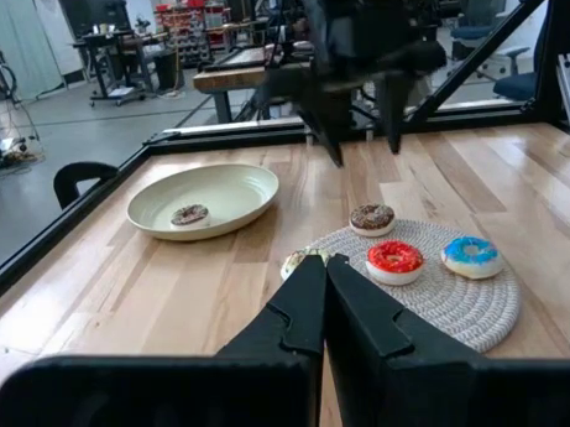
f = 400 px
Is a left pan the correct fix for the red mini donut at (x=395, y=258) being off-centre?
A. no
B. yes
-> A
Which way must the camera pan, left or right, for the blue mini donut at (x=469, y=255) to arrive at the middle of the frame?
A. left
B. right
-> B
